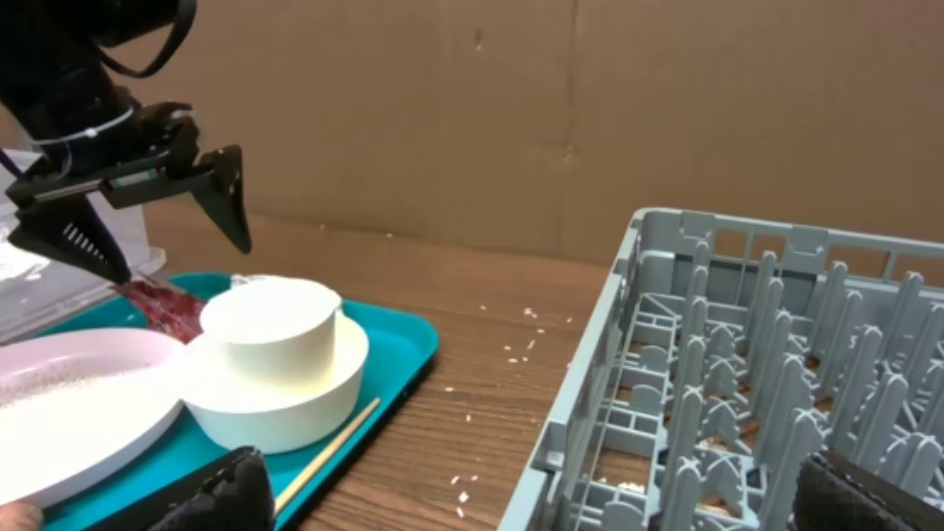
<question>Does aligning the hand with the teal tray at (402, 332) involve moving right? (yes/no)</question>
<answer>No</answer>
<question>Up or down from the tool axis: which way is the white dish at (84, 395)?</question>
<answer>Down</answer>
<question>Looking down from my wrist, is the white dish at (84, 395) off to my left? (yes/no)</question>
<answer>Yes</answer>
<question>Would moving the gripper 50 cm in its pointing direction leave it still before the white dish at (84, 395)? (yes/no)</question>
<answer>No</answer>
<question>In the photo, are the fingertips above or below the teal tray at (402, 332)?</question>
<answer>Below</answer>
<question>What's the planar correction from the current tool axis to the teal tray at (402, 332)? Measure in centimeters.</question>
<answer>11.3 cm to the left, 17.0 cm down</answer>
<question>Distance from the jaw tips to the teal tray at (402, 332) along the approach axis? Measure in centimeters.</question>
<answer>34.1 cm</answer>
